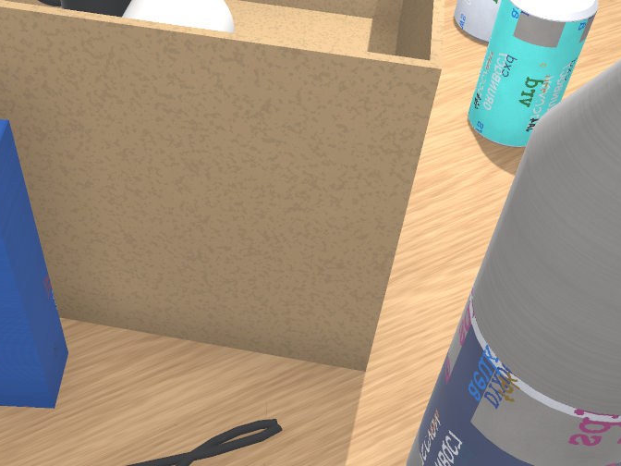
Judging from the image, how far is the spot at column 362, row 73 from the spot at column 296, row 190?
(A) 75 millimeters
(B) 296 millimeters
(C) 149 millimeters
A
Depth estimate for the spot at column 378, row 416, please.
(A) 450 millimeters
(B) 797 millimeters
A
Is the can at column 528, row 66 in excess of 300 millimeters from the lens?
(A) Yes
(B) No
A
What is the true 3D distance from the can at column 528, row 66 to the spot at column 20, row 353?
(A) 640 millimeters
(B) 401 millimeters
B
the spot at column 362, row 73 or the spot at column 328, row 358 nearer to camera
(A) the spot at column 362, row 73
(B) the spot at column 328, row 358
A
